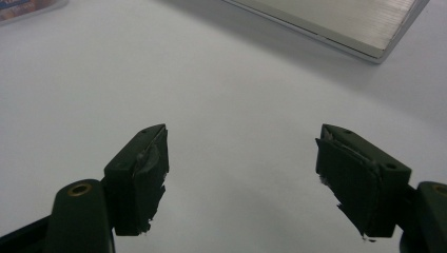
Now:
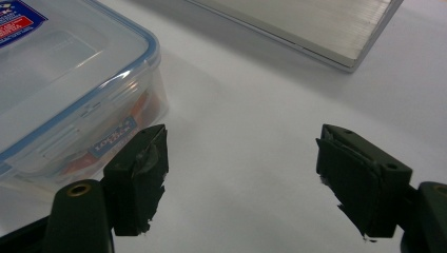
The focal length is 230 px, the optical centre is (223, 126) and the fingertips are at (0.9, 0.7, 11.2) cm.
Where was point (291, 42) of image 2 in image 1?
[313, 33]
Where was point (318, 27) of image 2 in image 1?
[343, 16]
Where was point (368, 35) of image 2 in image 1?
[398, 22]
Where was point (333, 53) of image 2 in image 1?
[359, 43]
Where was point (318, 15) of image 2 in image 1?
[343, 3]
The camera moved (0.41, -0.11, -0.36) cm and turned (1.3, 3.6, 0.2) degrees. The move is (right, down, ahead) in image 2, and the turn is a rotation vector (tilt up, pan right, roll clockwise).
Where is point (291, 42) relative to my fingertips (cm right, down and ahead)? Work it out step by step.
In image 1: (313, 33)
Lens distortion: small
Without the rotation = (313, 33) rotated by (-1.3, -3.6, -0.2) degrees = (296, 41)
Shift in x = 296 - 291 = 5 px, too small to triangulate
Estimated depth ≈ 23.9 cm
Right of the camera = (x - centre x) × depth / focal length = (291 - 223) × 23.9 / 230 = 7.1 cm
Down from the camera = (y - centre y) × depth / focal length = (42 - 126) × 23.9 / 230 = -8.7 cm
From the fingertips = (right, down, depth) - fingertips = (7.1, -8.7, 23.9) - (0.9, 0.7, 11.2) = (6.2, -9.4, 12.7) cm
If I closed now, would that point be between the fingertips? no
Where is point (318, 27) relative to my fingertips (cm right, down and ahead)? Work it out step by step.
In image 1: (343, 16)
Lens distortion: small
Without the rotation = (343, 16) rotated by (-1.3, -3.6, -0.2) degrees = (324, 25)
Shift in x = 324 - 318 = 6 px, too small to triangulate
Estimated depth ≈ 24.1 cm
Right of the camera = (x - centre x) × depth / focal length = (318 - 223) × 24.1 / 230 = 10.0 cm
Down from the camera = (y - centre y) × depth / focal length = (27 - 126) × 24.1 / 230 = -10.4 cm
From the fingertips = (right, down, depth) - fingertips = (10.0, -10.4, 24.1) - (0.9, 0.7, 11.2) = (9.1, -11.1, 12.9) cm
If I closed now, would that point be between the fingertips? no
